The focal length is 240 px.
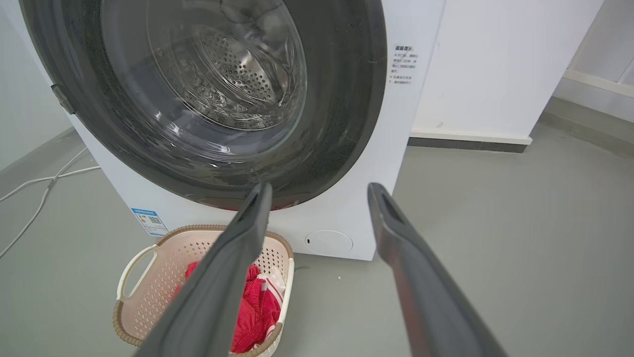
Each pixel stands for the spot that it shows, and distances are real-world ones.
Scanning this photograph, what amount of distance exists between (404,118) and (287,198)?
22.9 centimetres

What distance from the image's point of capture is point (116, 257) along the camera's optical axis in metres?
0.661

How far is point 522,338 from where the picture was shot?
1.594ft

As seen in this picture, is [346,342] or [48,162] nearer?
[346,342]

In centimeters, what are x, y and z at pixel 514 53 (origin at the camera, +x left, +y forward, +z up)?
(-65.2, 77.2, 39.8)

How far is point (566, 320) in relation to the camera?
50.6 cm

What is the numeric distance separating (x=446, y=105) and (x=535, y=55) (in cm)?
29.7

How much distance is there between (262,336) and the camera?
0.463 m

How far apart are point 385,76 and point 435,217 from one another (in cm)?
60.0

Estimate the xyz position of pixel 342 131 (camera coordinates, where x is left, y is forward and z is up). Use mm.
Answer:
(-37, 332, 60)

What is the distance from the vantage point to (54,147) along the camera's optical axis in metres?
1.042

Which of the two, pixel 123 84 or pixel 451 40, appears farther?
pixel 451 40

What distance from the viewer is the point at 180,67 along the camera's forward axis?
39.7cm

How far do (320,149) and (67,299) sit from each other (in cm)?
73.8

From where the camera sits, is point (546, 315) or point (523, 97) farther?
point (523, 97)

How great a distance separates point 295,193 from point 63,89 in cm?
39.5

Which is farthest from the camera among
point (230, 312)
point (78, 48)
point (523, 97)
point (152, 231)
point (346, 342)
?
point (523, 97)

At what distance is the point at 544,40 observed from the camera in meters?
0.734

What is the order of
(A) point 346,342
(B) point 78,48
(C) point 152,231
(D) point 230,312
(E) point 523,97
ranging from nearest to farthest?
(D) point 230,312, (B) point 78,48, (A) point 346,342, (C) point 152,231, (E) point 523,97

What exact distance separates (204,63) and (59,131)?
115.8 centimetres

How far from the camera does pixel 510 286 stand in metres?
0.571

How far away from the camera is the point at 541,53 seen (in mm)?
760

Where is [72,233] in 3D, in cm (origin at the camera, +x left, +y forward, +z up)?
(75.2, 72.8, -18.0)
